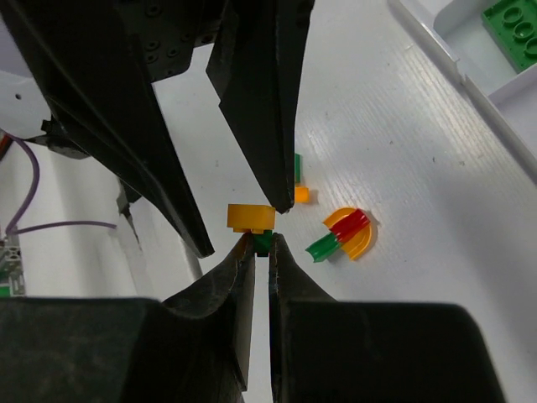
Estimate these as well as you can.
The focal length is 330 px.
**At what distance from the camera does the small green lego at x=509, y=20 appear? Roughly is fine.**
about 26 centimeters

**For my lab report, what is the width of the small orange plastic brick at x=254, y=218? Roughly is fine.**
about 1 centimeter

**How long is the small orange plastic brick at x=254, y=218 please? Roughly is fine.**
about 2 centimeters

